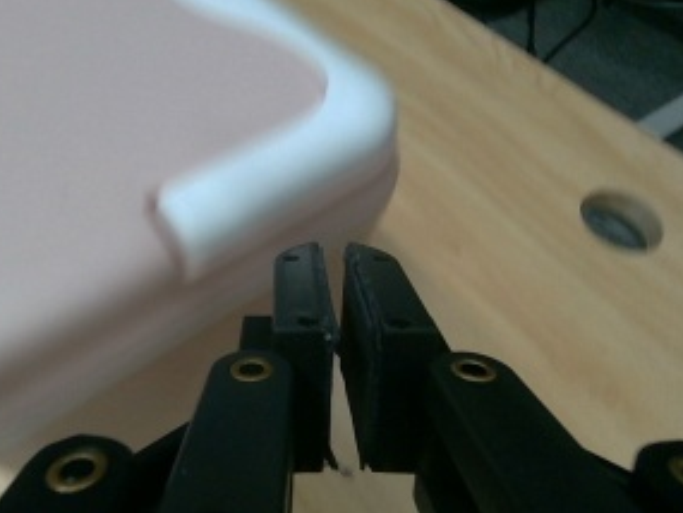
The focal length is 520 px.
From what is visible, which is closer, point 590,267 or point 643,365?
point 643,365

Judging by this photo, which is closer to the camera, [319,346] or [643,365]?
[319,346]

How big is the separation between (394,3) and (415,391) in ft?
1.514

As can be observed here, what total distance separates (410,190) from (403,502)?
189 millimetres

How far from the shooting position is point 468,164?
14.38 inches

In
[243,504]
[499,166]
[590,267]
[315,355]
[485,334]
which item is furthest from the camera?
[499,166]

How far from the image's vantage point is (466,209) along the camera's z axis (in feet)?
1.121

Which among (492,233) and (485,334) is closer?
(485,334)

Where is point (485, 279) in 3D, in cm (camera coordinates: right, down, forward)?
(8.2, 1.3, 31.3)

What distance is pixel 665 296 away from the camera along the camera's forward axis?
0.323 meters

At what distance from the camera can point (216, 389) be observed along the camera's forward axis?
67 millimetres

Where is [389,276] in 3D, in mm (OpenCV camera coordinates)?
(8, 4, 96)

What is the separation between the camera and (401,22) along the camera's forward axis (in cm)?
45.4

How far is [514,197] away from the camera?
35.3cm

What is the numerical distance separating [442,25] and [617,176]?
19.3 cm

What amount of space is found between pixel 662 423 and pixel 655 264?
0.101 m

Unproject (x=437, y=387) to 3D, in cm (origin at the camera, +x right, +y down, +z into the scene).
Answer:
(1.3, 1.8, 7.2)

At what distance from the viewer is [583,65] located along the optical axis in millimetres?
1523

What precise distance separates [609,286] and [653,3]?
5.912 feet

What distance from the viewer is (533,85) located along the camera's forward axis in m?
0.424

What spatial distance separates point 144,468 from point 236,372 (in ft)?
0.057

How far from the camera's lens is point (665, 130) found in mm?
1347

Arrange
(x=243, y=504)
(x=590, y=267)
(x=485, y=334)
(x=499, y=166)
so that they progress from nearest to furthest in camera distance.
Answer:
(x=243, y=504) → (x=485, y=334) → (x=590, y=267) → (x=499, y=166)
